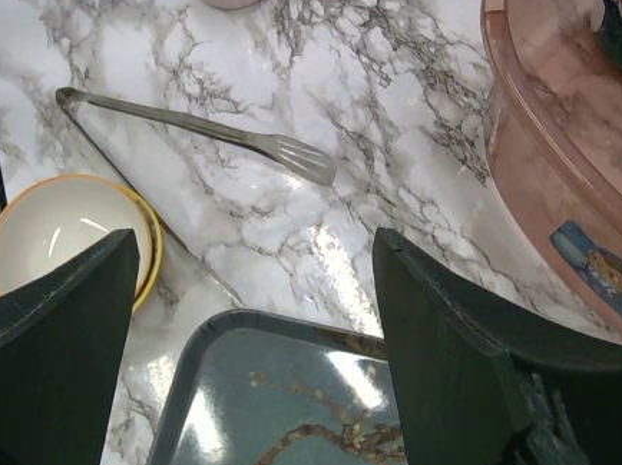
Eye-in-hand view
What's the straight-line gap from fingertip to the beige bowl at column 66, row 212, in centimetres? 29.5 centimetres
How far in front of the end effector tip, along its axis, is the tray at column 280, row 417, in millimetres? 36 millimetres
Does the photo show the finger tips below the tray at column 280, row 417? no
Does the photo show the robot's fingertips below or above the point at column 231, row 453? above
